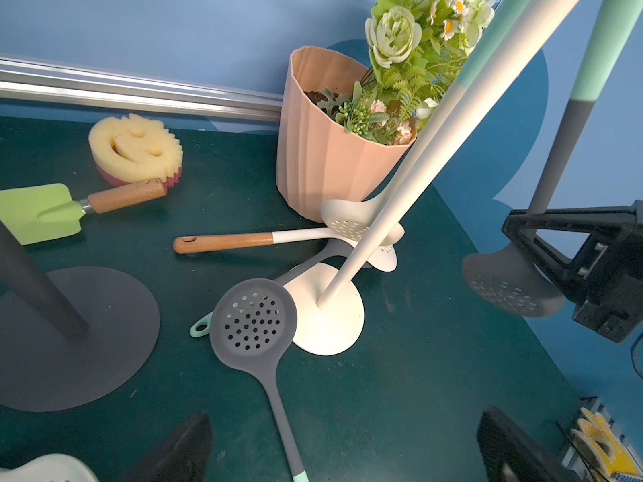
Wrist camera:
Aligning the TCP with the green spatula located at (35,213) requires a shift to the left.
The left/right gap between the gripper fingers and the wood-handled white skimmer located at (256,241) measures 120 mm left.
In the pointing direction, the distance still to close between the jaws and the green spatula located at (35,213) is 223 mm.
Only counting the approach direction, the wood-handled white skimmer located at (256,241) is forward of the fingertip plane by 276 mm.
